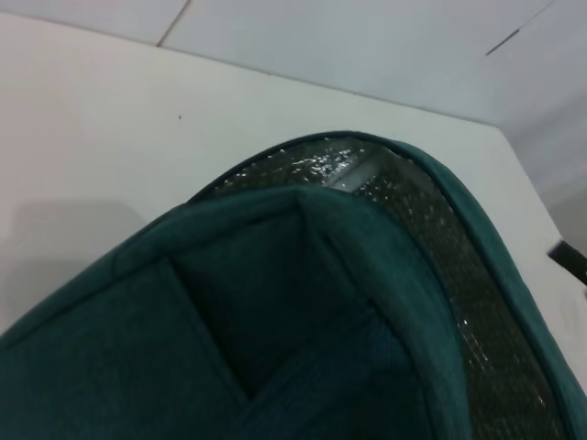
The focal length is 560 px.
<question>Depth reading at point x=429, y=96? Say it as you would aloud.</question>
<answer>Sixty-nine centimetres.</answer>
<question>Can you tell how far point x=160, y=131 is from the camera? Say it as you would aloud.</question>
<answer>Forty-one centimetres.</answer>
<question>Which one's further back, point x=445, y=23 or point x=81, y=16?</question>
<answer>Point x=445, y=23.</answer>
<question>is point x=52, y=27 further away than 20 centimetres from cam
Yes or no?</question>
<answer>Yes.</answer>
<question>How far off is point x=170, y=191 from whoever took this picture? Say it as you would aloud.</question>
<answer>Thirty-nine centimetres.</answer>
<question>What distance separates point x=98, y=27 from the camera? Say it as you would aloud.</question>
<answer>Forty-one centimetres.</answer>
